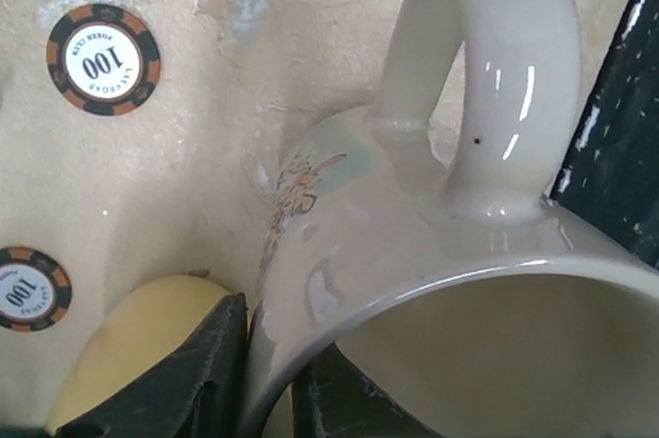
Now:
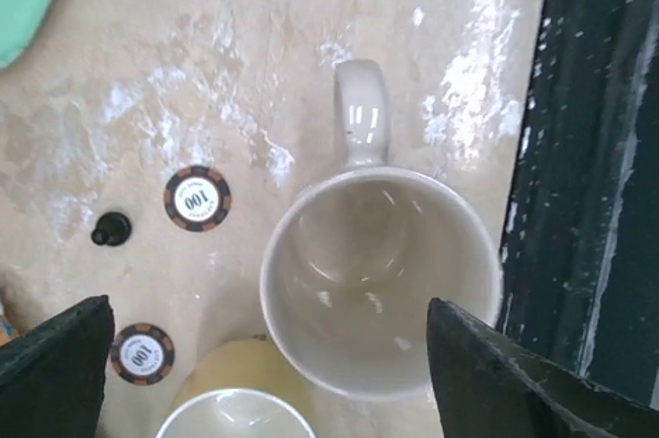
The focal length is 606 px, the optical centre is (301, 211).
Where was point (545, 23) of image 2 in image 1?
out of view
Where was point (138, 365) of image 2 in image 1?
[16, 305]
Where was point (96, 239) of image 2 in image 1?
out of view
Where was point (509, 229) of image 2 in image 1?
[581, 145]
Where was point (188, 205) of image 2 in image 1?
[89, 71]
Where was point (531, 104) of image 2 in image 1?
out of view
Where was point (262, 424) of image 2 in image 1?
hidden
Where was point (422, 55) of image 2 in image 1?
out of view
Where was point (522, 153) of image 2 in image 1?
[627, 31]
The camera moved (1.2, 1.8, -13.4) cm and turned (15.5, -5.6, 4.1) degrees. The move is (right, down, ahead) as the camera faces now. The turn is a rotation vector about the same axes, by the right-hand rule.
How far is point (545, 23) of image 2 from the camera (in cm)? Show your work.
Match in image 1: out of view, so can't triangulate
Depth by eye: about 35.1 cm
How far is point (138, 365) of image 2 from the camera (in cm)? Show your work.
Match in image 1: (16, 305)
Lens distortion: small
With the camera's turn undone = (16, 305) rotated by (-15.5, 5.6, -4.1) degrees = (78, 497)
Shift in y = 497 - 365 = 132 px
Pixels from centre = 497 - 211 = 286 px
Depth = (focal length * move down - pixels from centre * move ahead) / shift = (606 * 1.8 - 286 * (-13.4)) / 132 = (1090.8 - (-3832.4)) / 132 = 4923.2 / 132 = 37.3 cm
